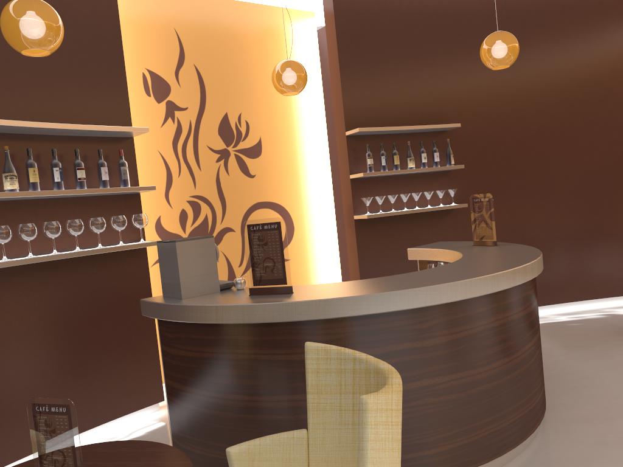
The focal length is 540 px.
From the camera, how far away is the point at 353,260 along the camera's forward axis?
5.70m

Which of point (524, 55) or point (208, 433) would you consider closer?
point (208, 433)

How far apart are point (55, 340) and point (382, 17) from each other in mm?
4437

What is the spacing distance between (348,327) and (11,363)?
91.8 inches

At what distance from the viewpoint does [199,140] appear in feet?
17.9

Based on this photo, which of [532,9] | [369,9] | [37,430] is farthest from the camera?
[532,9]

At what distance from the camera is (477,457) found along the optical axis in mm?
2865

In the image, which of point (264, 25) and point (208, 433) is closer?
point (208, 433)

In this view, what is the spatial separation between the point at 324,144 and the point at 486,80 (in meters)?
1.98

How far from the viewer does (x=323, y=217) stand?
632cm

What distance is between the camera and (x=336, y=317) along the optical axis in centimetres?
263

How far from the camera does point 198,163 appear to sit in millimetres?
5431

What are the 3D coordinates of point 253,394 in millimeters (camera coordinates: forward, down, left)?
(2799, 835, 301)

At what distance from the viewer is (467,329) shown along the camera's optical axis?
2.84 m

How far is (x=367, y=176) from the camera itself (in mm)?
5518

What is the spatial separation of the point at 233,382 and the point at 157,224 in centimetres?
271

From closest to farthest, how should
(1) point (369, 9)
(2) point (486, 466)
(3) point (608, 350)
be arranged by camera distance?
1. (2) point (486, 466)
2. (3) point (608, 350)
3. (1) point (369, 9)

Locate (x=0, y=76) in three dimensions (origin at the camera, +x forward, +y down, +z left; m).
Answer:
(3.56, -1.03, 2.05)

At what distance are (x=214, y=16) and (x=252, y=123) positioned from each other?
3.76 ft

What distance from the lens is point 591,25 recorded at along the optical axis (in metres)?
6.30

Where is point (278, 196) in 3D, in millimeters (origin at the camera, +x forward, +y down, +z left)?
(5967, -407, 367)

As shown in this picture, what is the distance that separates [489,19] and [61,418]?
6.04 m

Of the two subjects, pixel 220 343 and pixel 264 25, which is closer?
pixel 220 343
